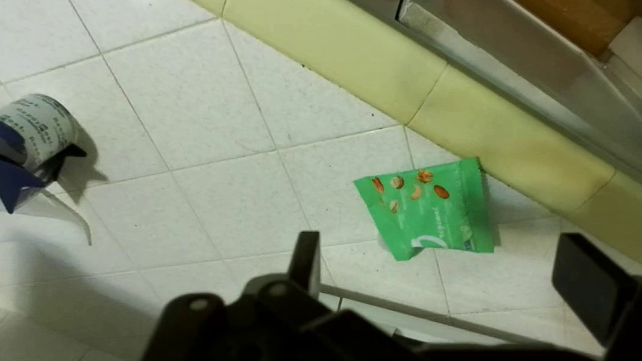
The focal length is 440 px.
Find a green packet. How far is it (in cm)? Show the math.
Position in the image: (425, 202)
Edge pixels: (375, 223), (485, 204)
Apparent size = sqrt((485 - 375)**2 + (223 - 204)**2) = 112 px
Real size ~ 9.6 cm
Depth = focal length * real size / apparent size = 440 * 9.6 / 112 = 37.7 cm
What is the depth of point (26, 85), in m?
0.38
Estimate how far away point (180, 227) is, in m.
0.44
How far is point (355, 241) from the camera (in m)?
0.42
